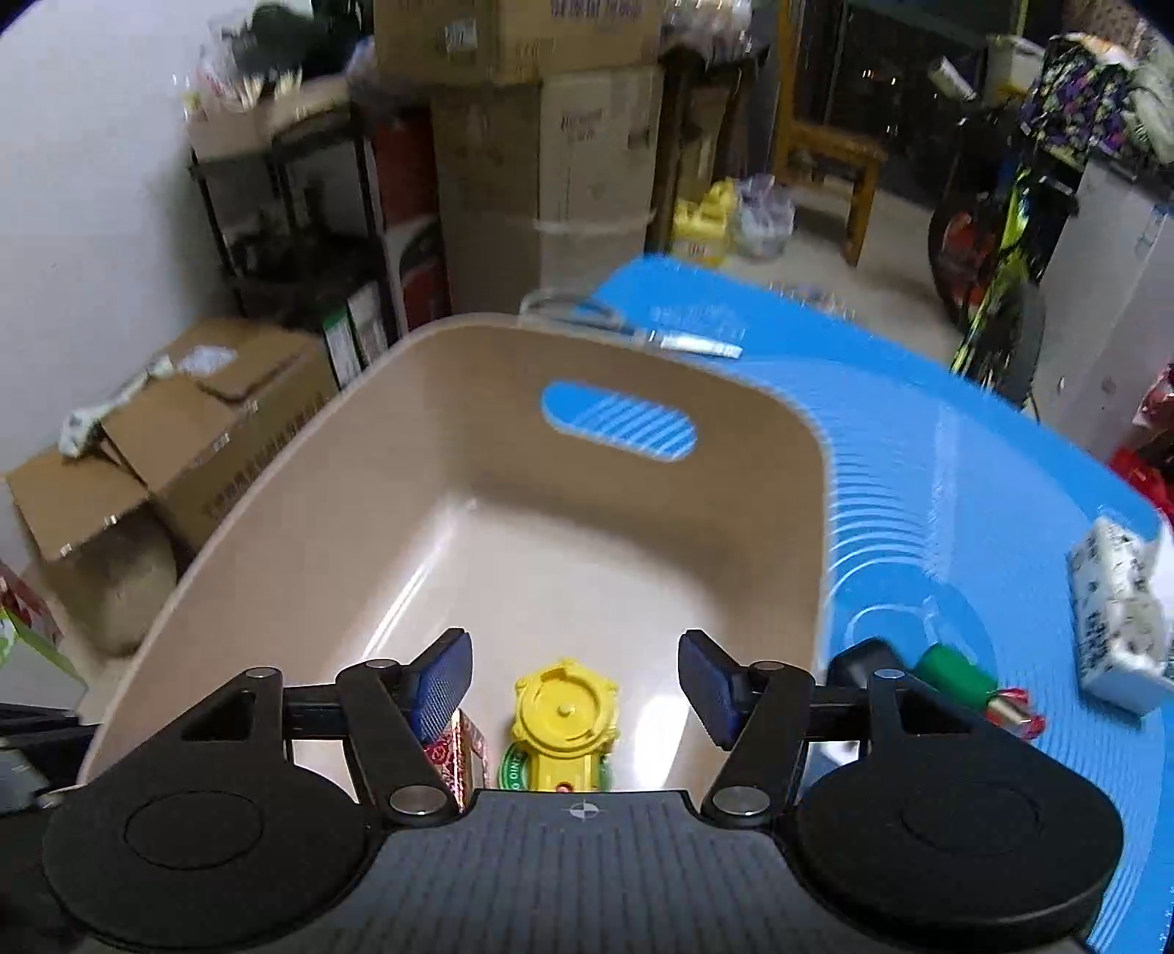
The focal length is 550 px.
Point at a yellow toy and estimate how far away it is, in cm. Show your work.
Location: (565, 722)
Opposite edges: (513, 719), (617, 739)
Size in the image = √((617 - 513)² + (739 - 719)²) = 106 px
Actual size ≈ 4.4 cm
Distance from the camera = focal length × actual size / size in the image = 550 × 4.4 / 106 = 22.8 cm
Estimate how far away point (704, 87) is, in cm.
108.3
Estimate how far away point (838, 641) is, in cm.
28.7
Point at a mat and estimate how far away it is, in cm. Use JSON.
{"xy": [954, 478], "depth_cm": 37.1}
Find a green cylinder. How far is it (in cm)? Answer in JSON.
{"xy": [950, 672], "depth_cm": 24.2}
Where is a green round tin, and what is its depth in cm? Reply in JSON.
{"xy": [513, 770], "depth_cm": 22.0}
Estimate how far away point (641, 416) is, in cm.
39.4
